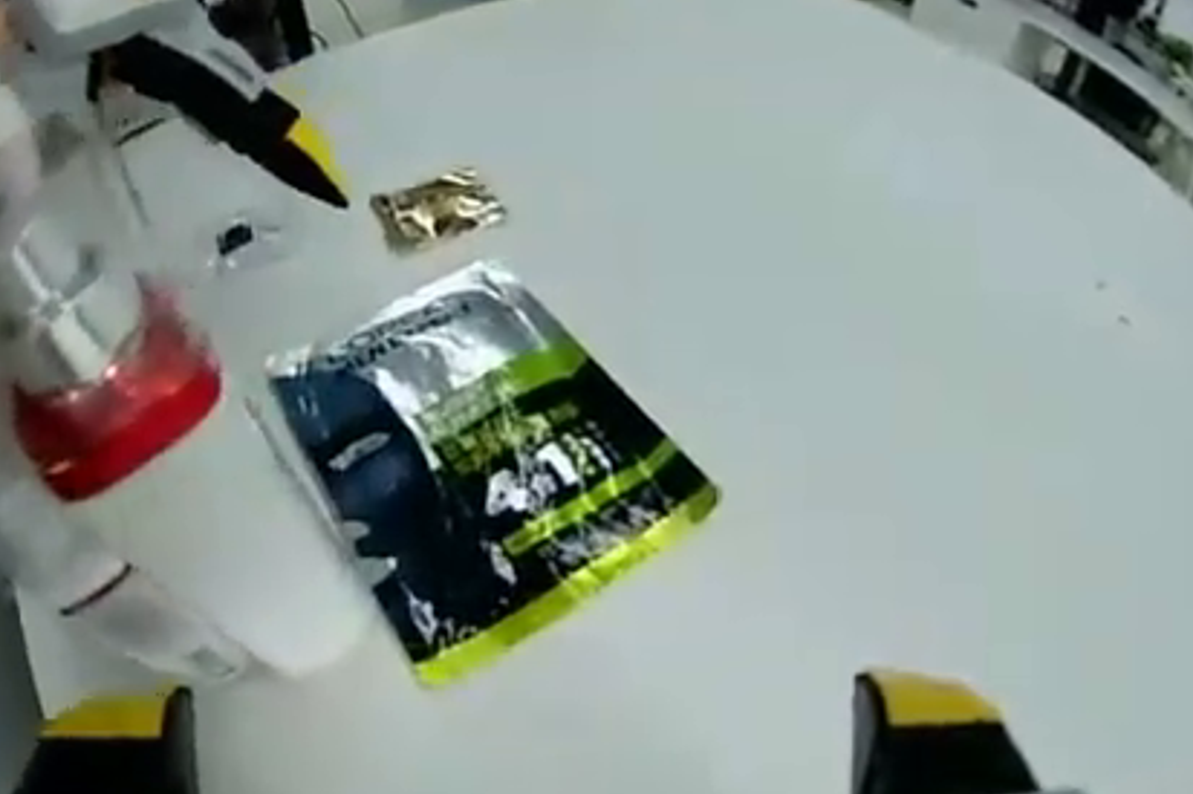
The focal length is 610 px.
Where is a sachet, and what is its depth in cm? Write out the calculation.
Position in the image: (475, 463)
Endpoints: (345, 533), (612, 384)
Apparent size = sqrt((612 - 345)^2 + (533 - 384)^2) = 306 px
True size: about 11.3 cm
Depth = focal length * true size / apparent size = 610 * 11.3 / 306 = 22.5 cm
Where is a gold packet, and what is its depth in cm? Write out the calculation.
Position in the image: (431, 203)
Endpoints: (383, 227), (491, 194)
Apparent size = sqrt((491 - 383)^2 + (227 - 194)^2) = 113 px
True size: about 6.2 cm
Depth = focal length * true size / apparent size = 610 * 6.2 / 113 = 33.5 cm
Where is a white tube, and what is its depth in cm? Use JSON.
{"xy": [258, 578], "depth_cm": 12.0}
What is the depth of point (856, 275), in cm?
27.3
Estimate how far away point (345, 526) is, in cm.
20.2
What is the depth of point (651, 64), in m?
0.44
